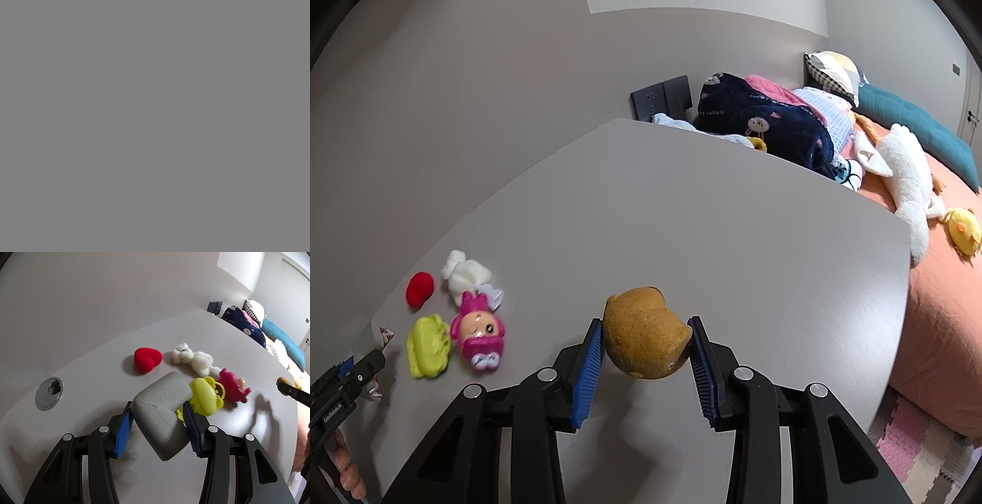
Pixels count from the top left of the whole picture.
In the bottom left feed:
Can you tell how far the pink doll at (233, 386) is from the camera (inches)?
Around 6.8 in.
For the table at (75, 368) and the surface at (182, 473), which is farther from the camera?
The table at (75, 368).
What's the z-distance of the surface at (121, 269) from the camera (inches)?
Around 6.1 in.
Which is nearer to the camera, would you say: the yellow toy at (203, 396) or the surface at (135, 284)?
The yellow toy at (203, 396).
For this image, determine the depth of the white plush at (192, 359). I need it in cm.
Around 21.4 cm.
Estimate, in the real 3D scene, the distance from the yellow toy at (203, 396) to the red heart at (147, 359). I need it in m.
Around 0.101 m.
